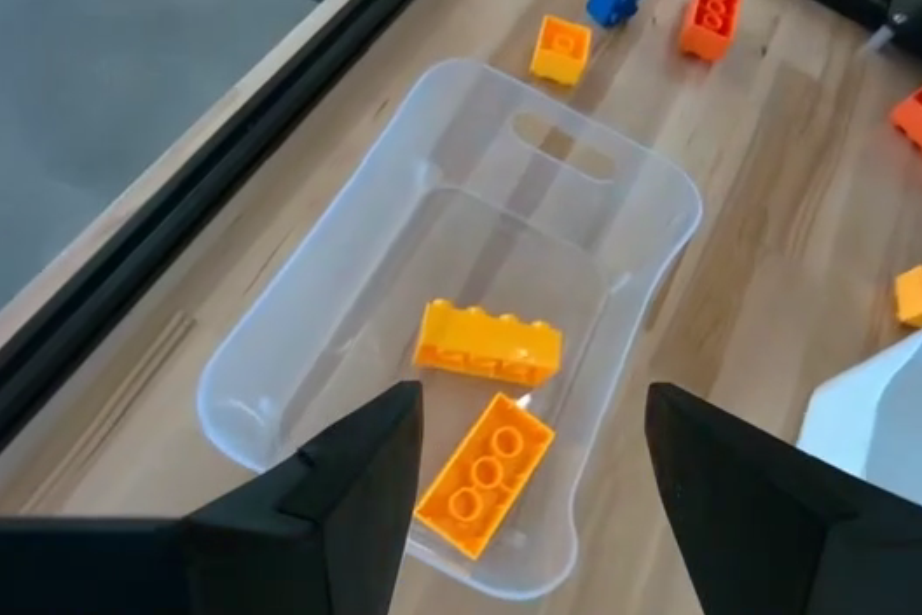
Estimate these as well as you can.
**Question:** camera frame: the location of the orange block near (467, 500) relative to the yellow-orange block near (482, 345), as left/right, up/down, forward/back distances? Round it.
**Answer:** Left 1 cm, down 7 cm, back 2 cm

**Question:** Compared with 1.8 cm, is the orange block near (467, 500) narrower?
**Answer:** Nope

